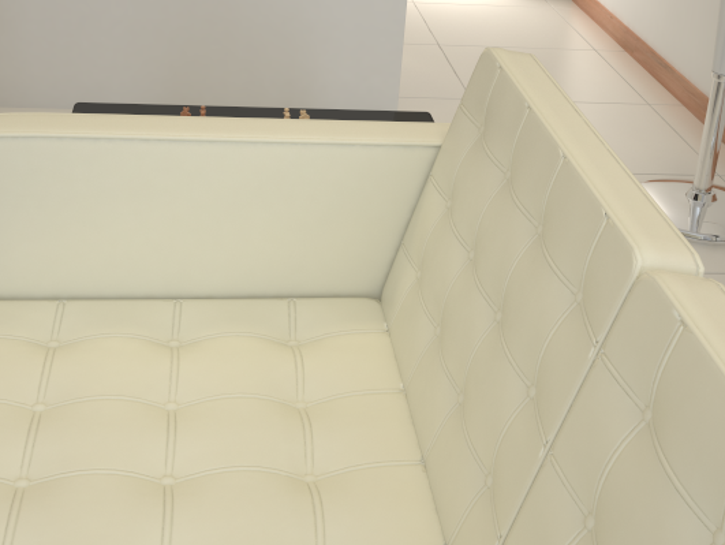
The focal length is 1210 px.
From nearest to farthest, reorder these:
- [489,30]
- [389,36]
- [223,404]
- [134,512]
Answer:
[134,512]
[223,404]
[389,36]
[489,30]

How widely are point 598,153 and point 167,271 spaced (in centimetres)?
85

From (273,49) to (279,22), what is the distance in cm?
10

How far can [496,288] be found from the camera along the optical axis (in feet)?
5.41

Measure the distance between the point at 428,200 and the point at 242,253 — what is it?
13.2 inches

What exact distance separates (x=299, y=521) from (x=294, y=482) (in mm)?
93

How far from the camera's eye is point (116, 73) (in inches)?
161

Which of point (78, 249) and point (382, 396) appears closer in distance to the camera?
point (382, 396)

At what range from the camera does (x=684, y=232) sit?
11.6 ft

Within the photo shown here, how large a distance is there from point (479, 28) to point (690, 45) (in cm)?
113

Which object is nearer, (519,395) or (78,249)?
(519,395)

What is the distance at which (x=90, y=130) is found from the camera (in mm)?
1971

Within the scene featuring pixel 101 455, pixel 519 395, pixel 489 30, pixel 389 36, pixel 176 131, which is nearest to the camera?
pixel 519 395

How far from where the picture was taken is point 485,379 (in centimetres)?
159

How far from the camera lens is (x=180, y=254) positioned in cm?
208

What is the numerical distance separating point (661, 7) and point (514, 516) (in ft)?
12.7

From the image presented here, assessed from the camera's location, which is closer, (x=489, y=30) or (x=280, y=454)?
(x=280, y=454)

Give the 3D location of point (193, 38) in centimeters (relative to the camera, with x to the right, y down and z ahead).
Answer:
(-58, -80, 408)

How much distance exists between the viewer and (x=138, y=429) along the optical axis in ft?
5.80

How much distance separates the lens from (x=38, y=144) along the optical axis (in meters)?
1.96

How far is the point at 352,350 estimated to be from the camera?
6.52 feet

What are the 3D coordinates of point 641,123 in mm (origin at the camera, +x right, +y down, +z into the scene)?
(1024, -548, 4432)

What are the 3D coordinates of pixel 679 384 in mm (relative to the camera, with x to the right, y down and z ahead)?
(295, 103, 1147)
